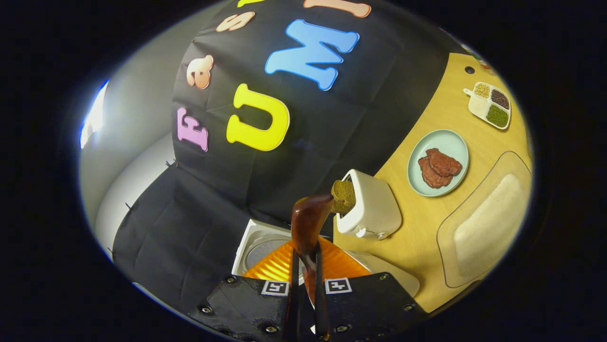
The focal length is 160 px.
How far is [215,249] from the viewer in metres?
0.76

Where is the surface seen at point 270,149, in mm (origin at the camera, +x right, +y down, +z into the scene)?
(-179, -142, 770)

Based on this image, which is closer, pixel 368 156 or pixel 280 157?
pixel 368 156

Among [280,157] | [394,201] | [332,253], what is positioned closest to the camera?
[332,253]

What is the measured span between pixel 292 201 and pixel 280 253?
860mm

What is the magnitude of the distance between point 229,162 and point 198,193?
480 millimetres

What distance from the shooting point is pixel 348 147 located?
679 mm

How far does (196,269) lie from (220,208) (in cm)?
57.6

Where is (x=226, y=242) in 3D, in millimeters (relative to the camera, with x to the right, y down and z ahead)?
(-525, 524, 831)

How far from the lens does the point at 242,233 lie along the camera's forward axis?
0.93 meters

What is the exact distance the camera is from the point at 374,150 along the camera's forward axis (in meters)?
0.65

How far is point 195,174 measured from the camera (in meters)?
1.11

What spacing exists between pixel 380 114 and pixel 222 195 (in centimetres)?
123.0

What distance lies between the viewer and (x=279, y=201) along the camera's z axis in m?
0.99

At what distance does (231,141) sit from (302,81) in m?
0.54

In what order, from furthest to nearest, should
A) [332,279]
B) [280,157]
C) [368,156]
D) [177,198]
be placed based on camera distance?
[177,198] > [280,157] > [368,156] > [332,279]

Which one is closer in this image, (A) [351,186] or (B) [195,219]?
(A) [351,186]

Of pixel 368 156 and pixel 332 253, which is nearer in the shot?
pixel 332 253

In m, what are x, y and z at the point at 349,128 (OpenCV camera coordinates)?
(0.195, -0.221, 0.624)

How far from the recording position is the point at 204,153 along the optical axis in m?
0.93

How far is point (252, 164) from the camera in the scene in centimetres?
86.4

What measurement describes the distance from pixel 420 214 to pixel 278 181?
2.472ft

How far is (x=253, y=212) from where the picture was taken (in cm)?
108.3
